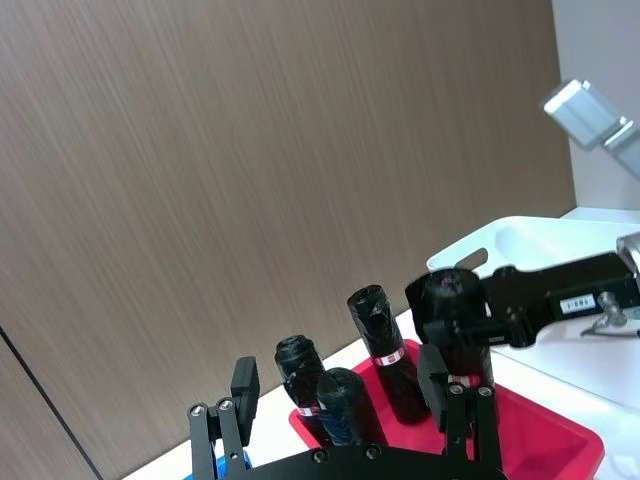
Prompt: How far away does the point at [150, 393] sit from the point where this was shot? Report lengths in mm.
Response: 503 mm

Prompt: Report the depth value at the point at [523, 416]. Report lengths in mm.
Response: 349 mm

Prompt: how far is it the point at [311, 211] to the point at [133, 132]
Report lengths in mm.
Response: 253 mm

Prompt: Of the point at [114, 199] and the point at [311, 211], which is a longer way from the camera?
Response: the point at [311, 211]

